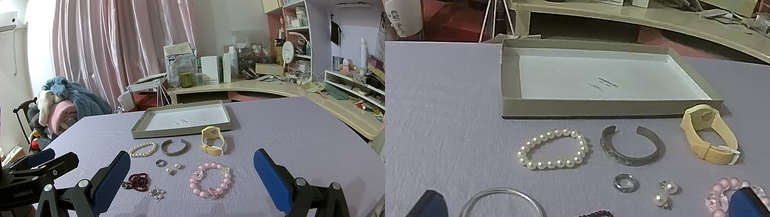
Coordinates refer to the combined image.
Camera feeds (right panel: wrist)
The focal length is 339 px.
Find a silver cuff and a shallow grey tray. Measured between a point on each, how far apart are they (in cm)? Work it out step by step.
Silver cuff: at (631, 146), depth ≈ 36.9 cm
Shallow grey tray: at (608, 107), depth ≈ 40.1 cm
Offset in the image plane ≈ 4.8 cm
Depth offset = 40.1 - 36.9 = 3.2 cm
Straight-line distance = sqrt(offset in the image plane^2 + depth offset^2) = sqrt(4.8^2 + 3.2^2) = 5.8 cm
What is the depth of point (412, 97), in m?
0.387
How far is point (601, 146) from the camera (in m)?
0.360
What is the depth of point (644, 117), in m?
0.426
